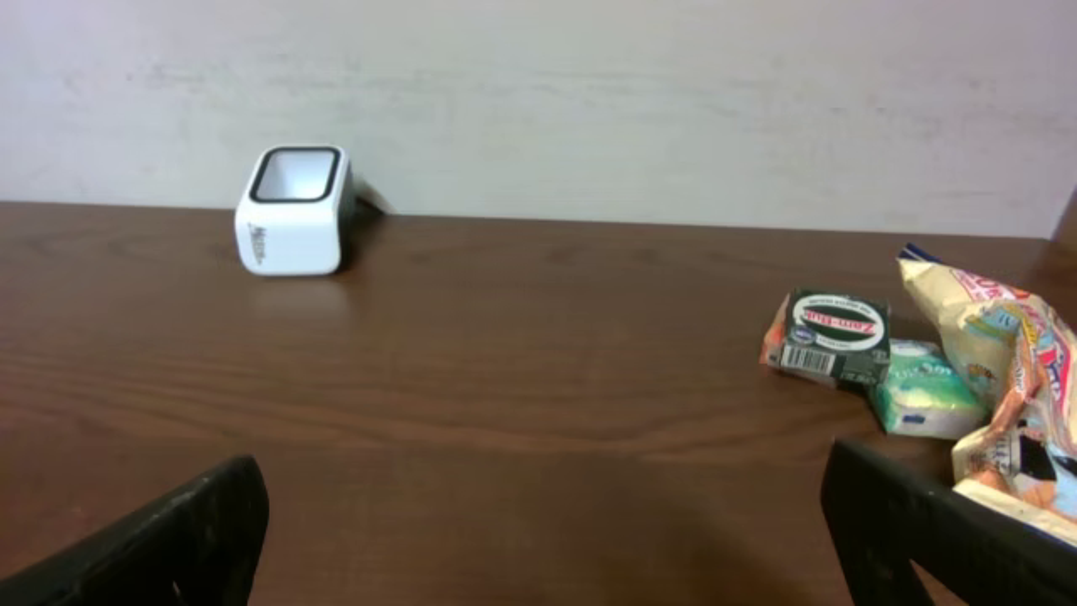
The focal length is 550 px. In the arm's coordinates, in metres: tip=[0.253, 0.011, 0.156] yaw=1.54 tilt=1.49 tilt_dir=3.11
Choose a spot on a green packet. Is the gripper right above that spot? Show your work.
Green packet: pixel (926, 403)
Where the gripper would land: below the image
Offset right in the image ≈ 0.243 m
Offset up in the image ≈ 0.195 m
Image right, in the arm's axes = (cos(yaw), sin(yaw)) = (cos(1.54), sin(1.54)) = (0.031, 1.000)
Image up, in the arm's axes = (-sin(yaw), cos(yaw)) = (-1.000, 0.031)
Move = offset right · image right + offset up · image up = 0.243 · (0.031, 1.000) + 0.195 · (-1.000, 0.031) = (-0.187, 0.249) m
New position = tip + move = (0.253, 0.011) + (-0.187, 0.249) = (0.066, 0.260) m
Length of the move = √((-0.187)² + 0.249²) = 0.311 m
Lined up (within 0.02 m)? 0.311 ≥ 0.02, so no
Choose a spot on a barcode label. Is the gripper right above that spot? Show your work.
Barcode label: pixel (801, 359)
Where the gripper would land: below the image
Offset right in the image ≈ 0.184 m
Offset up in the image ≈ 0.240 m
Image right, in the arm's axes = (cos(yaw), sin(yaw)) = (cos(1.54), sin(1.54)) = (0.031, 1.000)
Image up, in the arm's axes = (-sin(yaw), cos(yaw)) = (-1.000, 0.031)
Move = offset right · image right + offset up · image up = 0.184 · (0.031, 1.000) + 0.240 · (-1.000, 0.031) = (-0.234, 0.191) m
New position = tip + move = (0.253, 0.011) + (-0.234, 0.191) = (0.019, 0.202) m
Length of the move = √((-0.234)² + 0.191²) = 0.302 m
Lined up (within 0.02 m)? 0.302 ≥ 0.02, so no
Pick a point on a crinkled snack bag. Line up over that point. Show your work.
Crinkled snack bag: pixel (1007, 337)
Where the gripper would land: below the image
Offset right in the image ≈ 0.266 m
Offset up in the image ≈ 0.190 m
Image right, in the arm's axes = (cos(yaw), sin(yaw)) = (cos(1.54), sin(1.54)) = (0.031, 1.000)
Image up, in the arm's axes = (-sin(yaw), cos(yaw)) = (-1.000, 0.031)
Move = offset right · image right + offset up · image up = 0.266 · (0.031, 1.000) + 0.190 · (-1.000, 0.031) = (-0.182, 0.272) m
New position = tip + move = (0.253, 0.011) + (-0.182, 0.272) = (0.071, 0.283) m
Length of the move = √((-0.182)² + 0.272²) = 0.327 m
Already lined up (within 0.02 m)? 0.327 ≥ 0.02, so no
